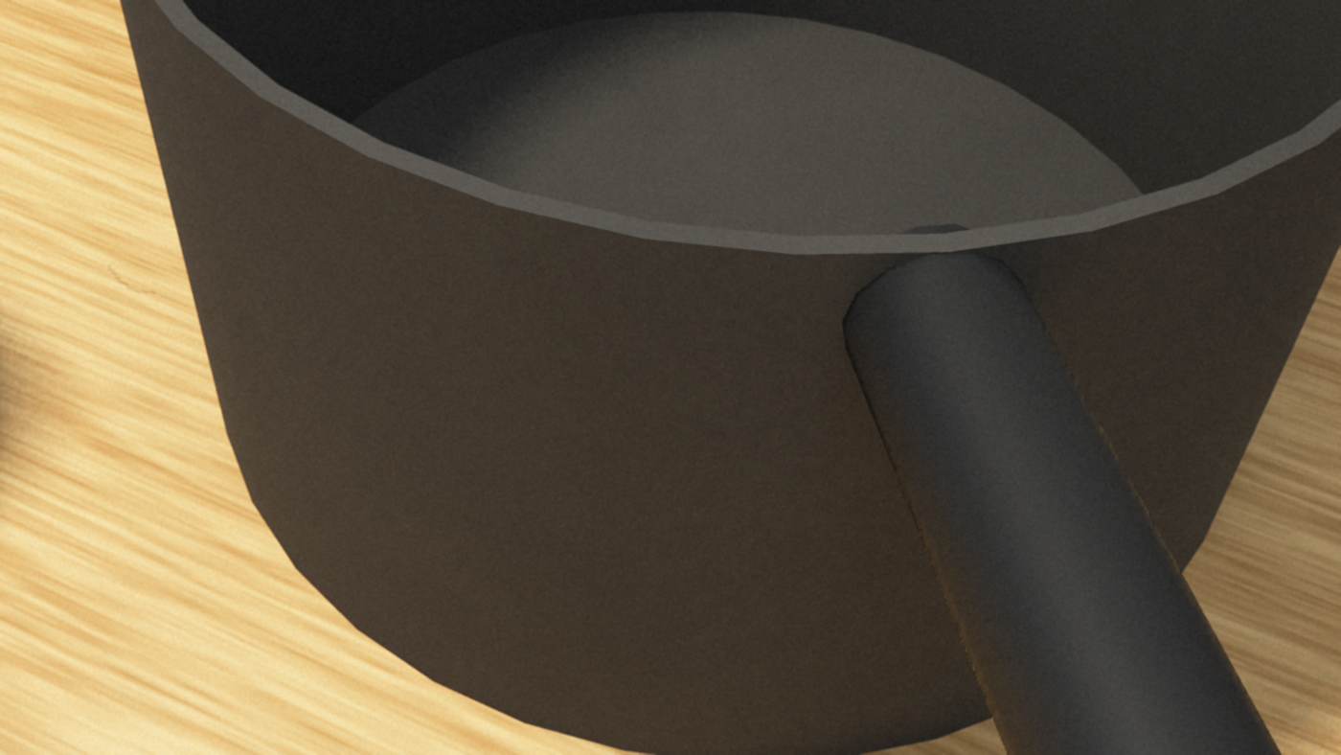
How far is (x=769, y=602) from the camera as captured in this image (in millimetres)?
265

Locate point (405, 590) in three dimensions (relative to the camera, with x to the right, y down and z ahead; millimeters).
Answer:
(-41, 33, 291)

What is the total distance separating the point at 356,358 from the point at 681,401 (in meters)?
0.048

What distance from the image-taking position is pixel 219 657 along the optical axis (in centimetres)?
30.8

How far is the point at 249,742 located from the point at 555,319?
0.359ft

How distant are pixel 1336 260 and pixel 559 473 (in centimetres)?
20.5

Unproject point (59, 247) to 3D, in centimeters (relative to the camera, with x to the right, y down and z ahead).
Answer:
(-12.0, -2.6, 37.1)

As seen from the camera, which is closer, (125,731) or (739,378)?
(739,378)

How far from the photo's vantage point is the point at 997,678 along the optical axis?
173 mm

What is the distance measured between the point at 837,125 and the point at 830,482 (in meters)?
0.169

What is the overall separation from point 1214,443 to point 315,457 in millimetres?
135

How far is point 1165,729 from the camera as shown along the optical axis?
15.6 cm

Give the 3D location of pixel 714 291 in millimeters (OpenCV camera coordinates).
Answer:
(5, -10, 218)

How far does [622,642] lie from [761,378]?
64mm

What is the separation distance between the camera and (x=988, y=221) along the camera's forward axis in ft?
1.250

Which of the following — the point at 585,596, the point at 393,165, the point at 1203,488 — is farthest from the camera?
the point at 1203,488

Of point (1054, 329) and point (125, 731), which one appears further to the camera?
point (125, 731)

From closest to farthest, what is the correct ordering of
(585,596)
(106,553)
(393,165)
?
(393,165) → (585,596) → (106,553)

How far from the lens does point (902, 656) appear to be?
0.280 m

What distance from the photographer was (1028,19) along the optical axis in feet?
1.302

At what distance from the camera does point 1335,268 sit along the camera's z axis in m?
0.382

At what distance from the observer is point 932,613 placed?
0.896 ft

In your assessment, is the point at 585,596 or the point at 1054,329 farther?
the point at 585,596
